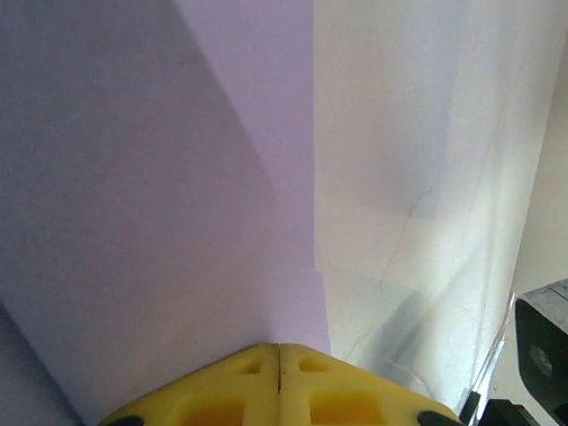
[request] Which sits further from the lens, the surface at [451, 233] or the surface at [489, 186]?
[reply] the surface at [489, 186]
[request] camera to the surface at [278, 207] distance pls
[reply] 0.089 metres
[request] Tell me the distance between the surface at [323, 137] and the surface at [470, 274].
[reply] 0.240 metres
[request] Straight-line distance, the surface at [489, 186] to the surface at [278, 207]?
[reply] 0.231 metres
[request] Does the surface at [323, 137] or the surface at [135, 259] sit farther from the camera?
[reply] the surface at [323, 137]
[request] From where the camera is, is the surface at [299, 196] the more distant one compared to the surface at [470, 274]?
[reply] no
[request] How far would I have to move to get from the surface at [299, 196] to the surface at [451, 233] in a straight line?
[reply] 0.149 metres
